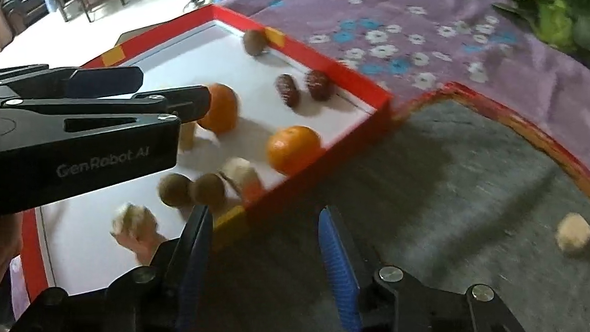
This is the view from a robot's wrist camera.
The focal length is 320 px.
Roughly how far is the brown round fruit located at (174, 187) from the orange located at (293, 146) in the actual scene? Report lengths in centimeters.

Approximately 7.3 cm

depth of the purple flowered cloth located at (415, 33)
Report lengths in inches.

Approximately 11.7 in

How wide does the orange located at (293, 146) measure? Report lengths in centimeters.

Approximately 3.3 cm

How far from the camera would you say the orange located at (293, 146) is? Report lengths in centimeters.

Approximately 17.9 cm

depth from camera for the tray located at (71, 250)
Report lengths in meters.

Approximately 0.176 m

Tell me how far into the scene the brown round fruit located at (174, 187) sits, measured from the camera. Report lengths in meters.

Approximately 0.178 m

